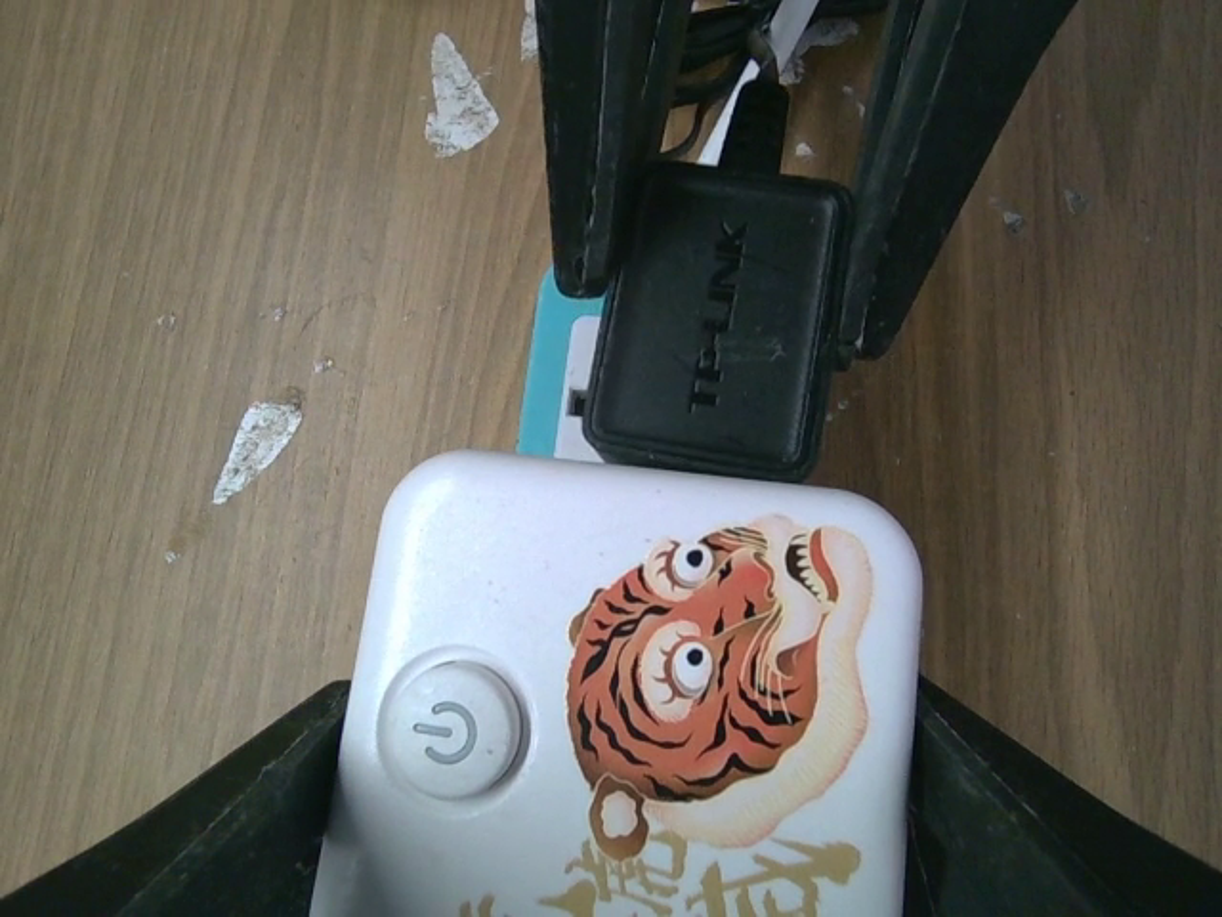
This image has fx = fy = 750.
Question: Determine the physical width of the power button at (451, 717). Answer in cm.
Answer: 1.4 centimeters

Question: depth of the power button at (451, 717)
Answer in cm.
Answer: 7.1 centimeters

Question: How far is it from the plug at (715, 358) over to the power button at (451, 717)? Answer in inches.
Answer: 1.8 inches

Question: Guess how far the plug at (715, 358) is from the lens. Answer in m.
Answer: 0.081 meters

